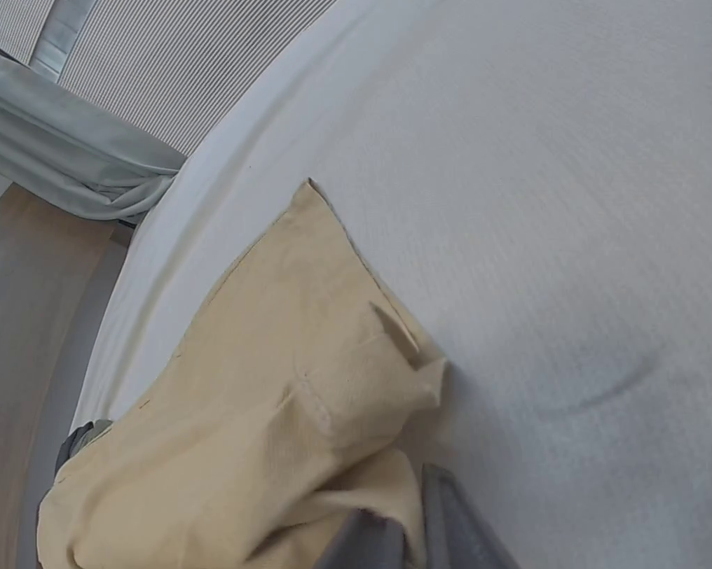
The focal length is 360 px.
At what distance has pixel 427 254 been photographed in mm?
142

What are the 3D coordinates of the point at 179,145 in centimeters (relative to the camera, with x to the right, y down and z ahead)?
(-59.8, -45.4, 113.2)

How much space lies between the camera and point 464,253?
0.421ft

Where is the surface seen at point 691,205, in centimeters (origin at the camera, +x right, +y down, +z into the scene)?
(9.2, -2.2, 7.4)

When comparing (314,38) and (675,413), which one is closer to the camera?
(675,413)

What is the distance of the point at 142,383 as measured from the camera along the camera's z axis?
0.372 metres

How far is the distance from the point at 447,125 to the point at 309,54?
0.466m

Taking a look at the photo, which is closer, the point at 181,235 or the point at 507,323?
the point at 507,323

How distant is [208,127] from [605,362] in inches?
50.04

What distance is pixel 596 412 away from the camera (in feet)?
0.247

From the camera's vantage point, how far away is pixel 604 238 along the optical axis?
0.299 ft

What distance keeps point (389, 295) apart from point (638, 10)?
175mm

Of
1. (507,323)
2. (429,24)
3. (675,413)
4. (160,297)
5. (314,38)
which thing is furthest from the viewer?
(314,38)

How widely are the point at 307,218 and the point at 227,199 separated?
0.224 m

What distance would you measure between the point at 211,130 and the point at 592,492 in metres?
1.227

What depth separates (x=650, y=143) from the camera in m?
0.089

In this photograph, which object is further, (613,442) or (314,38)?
(314,38)

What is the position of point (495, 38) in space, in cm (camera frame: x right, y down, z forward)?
(7.7, -14.4, 17.6)

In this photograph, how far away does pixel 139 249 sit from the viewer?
0.935 m

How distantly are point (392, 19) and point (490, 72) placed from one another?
0.759ft

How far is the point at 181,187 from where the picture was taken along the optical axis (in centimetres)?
83.2

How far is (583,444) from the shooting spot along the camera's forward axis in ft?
0.245

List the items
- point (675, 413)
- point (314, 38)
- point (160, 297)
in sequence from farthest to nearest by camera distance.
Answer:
1. point (314, 38)
2. point (160, 297)
3. point (675, 413)
